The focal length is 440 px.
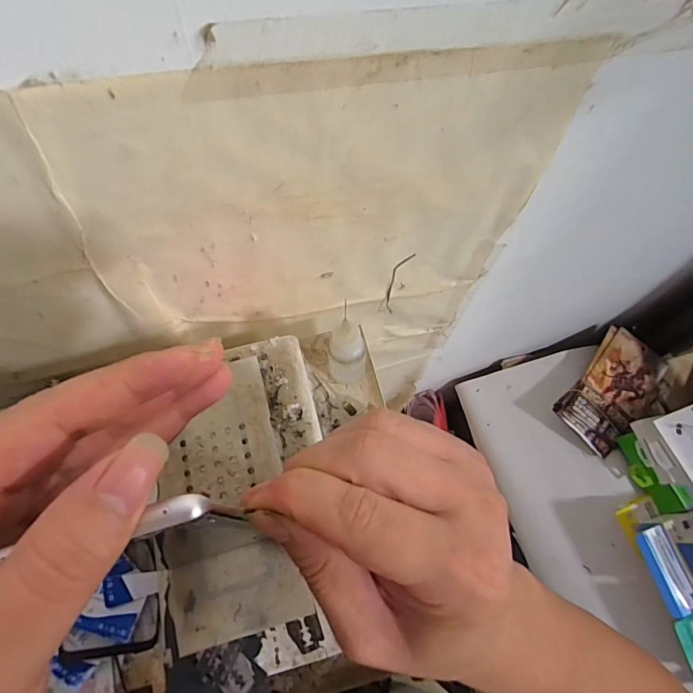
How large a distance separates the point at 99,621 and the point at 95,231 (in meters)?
0.306

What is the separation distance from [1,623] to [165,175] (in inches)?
11.60

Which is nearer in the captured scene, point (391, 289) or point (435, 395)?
point (391, 289)

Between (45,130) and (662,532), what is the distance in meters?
0.930

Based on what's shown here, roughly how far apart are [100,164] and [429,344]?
550mm

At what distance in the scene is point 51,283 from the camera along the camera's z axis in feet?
1.279

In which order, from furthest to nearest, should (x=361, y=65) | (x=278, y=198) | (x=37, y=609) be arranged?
1. (x=278, y=198)
2. (x=361, y=65)
3. (x=37, y=609)

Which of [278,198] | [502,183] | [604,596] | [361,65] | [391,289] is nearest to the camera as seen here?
[361,65]

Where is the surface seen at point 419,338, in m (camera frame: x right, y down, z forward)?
(0.116, -0.013, 0.703)

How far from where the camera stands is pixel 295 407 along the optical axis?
1.167ft

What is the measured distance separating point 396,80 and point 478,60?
0.058 m

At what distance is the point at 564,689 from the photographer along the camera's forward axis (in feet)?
0.644

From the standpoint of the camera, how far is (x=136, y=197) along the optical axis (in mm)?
330

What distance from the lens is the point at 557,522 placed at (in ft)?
2.731

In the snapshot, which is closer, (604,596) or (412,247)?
(412,247)

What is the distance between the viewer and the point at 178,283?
428 mm

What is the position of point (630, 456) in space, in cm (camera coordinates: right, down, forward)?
(50.7, 19.6, 78.3)

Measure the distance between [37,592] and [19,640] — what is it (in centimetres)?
1.0

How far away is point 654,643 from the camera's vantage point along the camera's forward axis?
752 mm

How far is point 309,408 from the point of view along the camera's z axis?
0.358m

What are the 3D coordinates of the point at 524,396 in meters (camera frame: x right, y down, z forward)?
(0.358, 0.101, 0.882)

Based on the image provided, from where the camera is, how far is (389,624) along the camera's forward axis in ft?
0.520

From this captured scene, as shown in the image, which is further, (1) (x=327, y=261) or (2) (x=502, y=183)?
(1) (x=327, y=261)
